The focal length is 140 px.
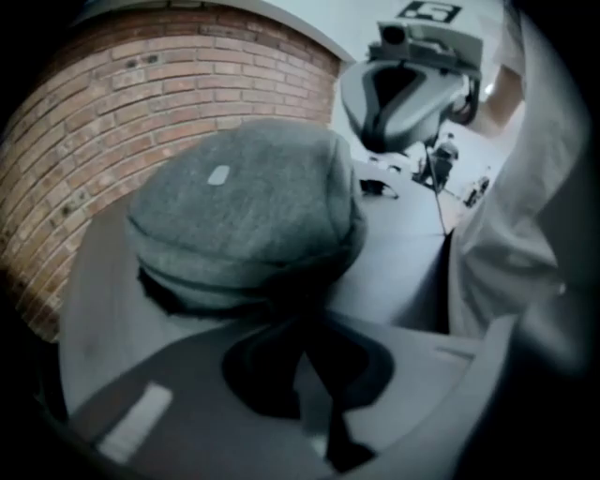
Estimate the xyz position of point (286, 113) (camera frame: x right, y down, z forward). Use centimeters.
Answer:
(-7.5, -66.7, 59.1)

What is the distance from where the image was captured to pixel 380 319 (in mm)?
128

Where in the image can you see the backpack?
[245, 206]

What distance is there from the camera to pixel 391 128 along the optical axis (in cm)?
5.3

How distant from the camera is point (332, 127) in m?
0.857

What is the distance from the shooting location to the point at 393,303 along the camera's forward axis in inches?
5.54

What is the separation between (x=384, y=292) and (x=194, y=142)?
71.1 centimetres

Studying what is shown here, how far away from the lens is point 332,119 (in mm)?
823

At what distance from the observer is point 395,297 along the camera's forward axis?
0.146 m

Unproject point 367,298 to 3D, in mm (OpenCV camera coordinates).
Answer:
(76, 66, 145)

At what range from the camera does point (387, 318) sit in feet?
0.422

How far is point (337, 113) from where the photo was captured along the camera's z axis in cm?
77.9
